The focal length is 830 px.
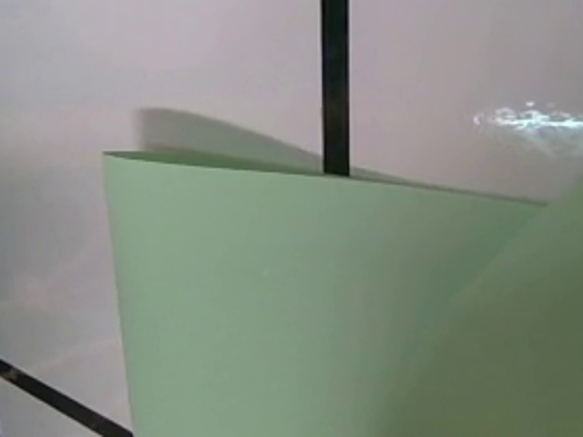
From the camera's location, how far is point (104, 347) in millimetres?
132

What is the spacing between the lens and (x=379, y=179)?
8.4 centimetres

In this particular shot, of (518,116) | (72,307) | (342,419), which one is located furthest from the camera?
(72,307)

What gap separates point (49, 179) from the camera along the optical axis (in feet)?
0.449

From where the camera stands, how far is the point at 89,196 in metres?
0.128

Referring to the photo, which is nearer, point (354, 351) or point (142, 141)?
point (354, 351)

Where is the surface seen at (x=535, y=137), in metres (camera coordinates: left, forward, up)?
(-0.021, 0.070, 0.007)

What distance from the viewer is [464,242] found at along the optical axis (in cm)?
7.6

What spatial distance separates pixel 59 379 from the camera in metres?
0.146

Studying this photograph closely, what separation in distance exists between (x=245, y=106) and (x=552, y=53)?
4.0 centimetres

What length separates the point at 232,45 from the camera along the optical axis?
9.8 cm

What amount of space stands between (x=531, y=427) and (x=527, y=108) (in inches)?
1.12

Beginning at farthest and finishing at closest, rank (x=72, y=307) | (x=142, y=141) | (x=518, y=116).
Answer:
(x=72, y=307) → (x=142, y=141) → (x=518, y=116)

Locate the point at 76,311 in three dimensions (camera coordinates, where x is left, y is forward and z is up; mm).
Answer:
(35, 137, -15)

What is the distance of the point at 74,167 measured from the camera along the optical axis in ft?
0.426

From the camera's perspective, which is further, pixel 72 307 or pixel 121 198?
pixel 72 307

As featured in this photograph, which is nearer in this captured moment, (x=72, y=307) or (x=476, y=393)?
(x=476, y=393)

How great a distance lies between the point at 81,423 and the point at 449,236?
9.0 centimetres

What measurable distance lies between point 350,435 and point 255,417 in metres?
0.017

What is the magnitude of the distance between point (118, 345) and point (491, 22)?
0.264ft

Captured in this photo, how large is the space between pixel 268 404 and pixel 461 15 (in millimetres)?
52

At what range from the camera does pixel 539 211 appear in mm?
69

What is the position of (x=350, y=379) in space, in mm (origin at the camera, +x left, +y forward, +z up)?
(-6, 89, -18)
